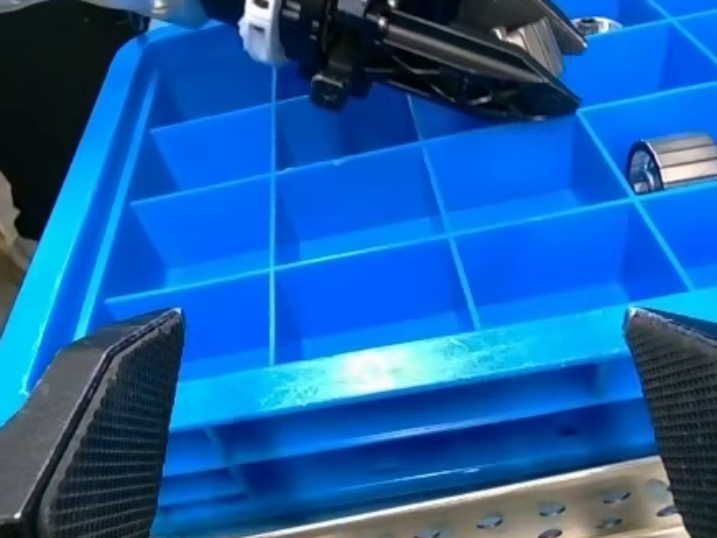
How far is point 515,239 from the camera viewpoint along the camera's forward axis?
0.640 ft

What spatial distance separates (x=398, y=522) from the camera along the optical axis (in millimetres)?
143

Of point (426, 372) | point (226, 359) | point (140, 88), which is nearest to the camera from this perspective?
point (426, 372)

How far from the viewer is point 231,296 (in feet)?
0.653

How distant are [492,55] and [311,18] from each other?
0.060 meters

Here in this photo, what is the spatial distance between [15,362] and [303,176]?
110 millimetres

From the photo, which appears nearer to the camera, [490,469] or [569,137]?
[490,469]

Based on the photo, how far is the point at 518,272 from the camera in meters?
0.203

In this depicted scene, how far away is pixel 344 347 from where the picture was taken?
0.207m

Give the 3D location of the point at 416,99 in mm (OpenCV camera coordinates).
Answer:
(22, -66, 250)

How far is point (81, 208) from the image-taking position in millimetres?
217

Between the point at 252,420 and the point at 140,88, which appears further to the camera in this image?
the point at 140,88

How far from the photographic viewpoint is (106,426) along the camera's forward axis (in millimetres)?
69

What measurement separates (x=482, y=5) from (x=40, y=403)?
220mm

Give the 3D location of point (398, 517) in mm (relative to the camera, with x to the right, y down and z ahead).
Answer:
(9, 55, 142)

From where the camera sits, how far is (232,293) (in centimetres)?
19.8

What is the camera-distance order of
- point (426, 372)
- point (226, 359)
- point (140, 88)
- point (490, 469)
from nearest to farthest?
1. point (426, 372)
2. point (490, 469)
3. point (226, 359)
4. point (140, 88)

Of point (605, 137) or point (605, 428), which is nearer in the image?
point (605, 428)

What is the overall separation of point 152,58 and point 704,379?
279mm

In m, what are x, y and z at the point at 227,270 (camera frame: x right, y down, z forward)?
(-0.050, 0.001, 0.242)

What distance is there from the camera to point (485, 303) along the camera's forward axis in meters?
0.211

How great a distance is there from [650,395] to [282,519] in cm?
10.9

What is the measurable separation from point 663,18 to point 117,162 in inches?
9.08
